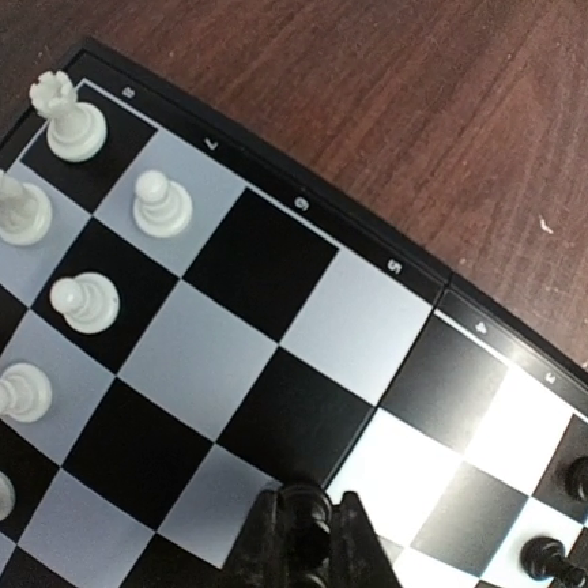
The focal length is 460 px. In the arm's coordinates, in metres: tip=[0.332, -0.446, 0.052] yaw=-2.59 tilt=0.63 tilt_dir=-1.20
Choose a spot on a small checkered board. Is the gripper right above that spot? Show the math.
Small checkered board: pixel (289, 342)
Going straight down, the gripper lands at: (299, 492)
Gap right in the image ≈ -0.002 m
Gap up in the image ≈ 0.040 m
Image right, in the arm's axes = (cos(yaw), sin(yaw)) = (cos(-2.59), sin(-2.59)) = (-0.852, -0.524)
Image up, in the arm's axes = (-sin(yaw), cos(yaw)) = (0.524, -0.852)
Move = gap right · image right + gap up · image up = -0.002 · (-0.852, -0.524) + 0.040 · (0.524, -0.852) = (0.023, -0.033) m
Target = tip + move = (0.332, -0.446) + (0.023, -0.033) = (0.355, -0.479) m
Length of the move = √(0.023² + (-0.033)²) = 0.040 m
Lined up (within 0.02 m)? 0.040 ≥ 0.02, so no
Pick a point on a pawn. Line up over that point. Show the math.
Pawn: pixel (21, 396)
Going straight down, the gripper lands at: (299, 492)
Gap right in the image ≈ -0.072 m
Gap up in the image ≈ 0.022 m
Image right, in the arm's axes = (cos(yaw), sin(yaw)) = (cos(-2.59), sin(-2.59)) = (-0.852, -0.524)
Image up, in the arm's axes = (-sin(yaw), cos(yaw)) = (0.524, -0.852)
Move = gap right · image right + gap up · image up = -0.072 · (-0.852, -0.524) + 0.022 · (0.524, -0.852) = (0.073, 0.019) m
Target = tip + move = (0.332, -0.446) + (0.073, 0.019) = (0.405, -0.427) m
Length of the move = √(0.073² + 0.019²) = 0.075 m
Lined up already (within 0.02 m)? 0.075 ≥ 0.02, so no
